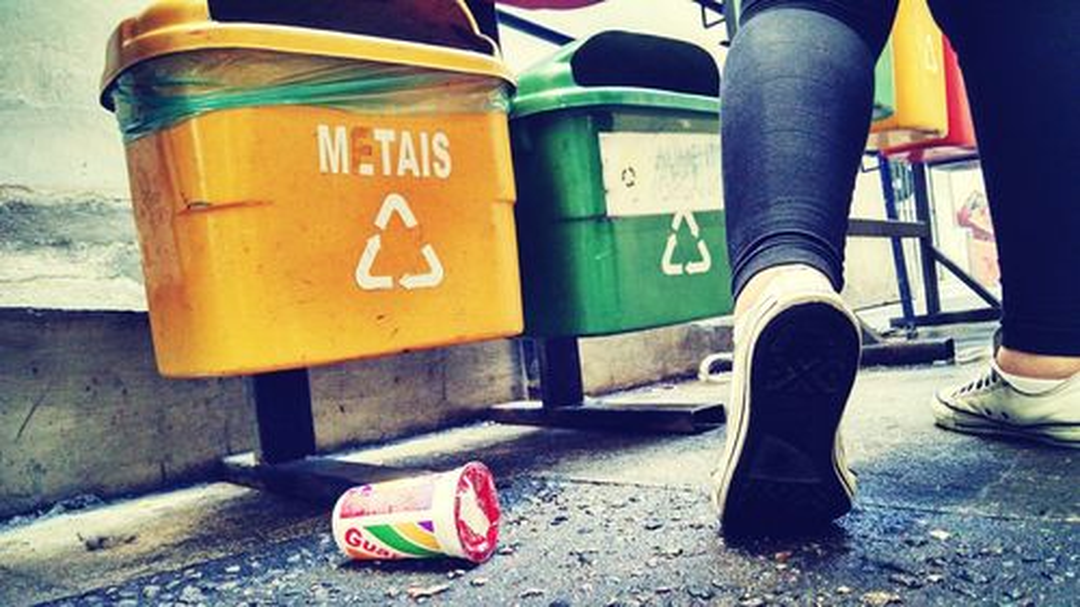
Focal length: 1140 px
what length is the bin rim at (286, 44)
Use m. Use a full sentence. Judging from the image, the bin rim at (286, 44) is about 0.44 m long.
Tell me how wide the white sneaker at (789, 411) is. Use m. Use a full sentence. The width of the white sneaker at (789, 411) is 0.10 m.
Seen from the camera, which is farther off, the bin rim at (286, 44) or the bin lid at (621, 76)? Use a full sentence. In this photo, of the bin rim at (286, 44) and the bin lid at (621, 76), the more distant one is the bin lid.
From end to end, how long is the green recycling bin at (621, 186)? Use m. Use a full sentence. The object referred to as the green recycling bin at (621, 186) is roughly 0.42 m long.
